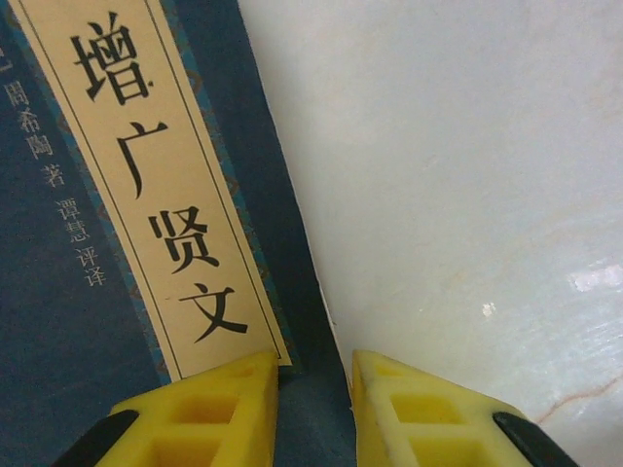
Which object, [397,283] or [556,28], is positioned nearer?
[556,28]

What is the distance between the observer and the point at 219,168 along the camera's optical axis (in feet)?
0.243

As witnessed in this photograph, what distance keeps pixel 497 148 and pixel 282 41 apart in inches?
1.73

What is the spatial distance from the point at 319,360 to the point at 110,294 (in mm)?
50

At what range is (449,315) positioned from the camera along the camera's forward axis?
0.085m

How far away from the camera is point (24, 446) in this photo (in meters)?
0.107

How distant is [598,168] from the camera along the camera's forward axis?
66mm

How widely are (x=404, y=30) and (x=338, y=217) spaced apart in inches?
1.46

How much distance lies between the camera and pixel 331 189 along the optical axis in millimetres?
79

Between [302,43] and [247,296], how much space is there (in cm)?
5.1

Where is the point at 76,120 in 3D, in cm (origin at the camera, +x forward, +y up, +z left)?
(7.3, 2.2, 4.5)

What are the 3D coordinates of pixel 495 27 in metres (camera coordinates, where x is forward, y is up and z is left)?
(0.061, 0.033, -0.030)

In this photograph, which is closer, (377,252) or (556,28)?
(556,28)

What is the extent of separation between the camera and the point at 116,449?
5.4 cm

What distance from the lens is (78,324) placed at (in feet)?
0.293

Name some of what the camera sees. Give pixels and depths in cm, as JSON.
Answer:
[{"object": "cover", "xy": [147, 195], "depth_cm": 7.6}]

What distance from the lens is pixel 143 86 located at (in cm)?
7.0
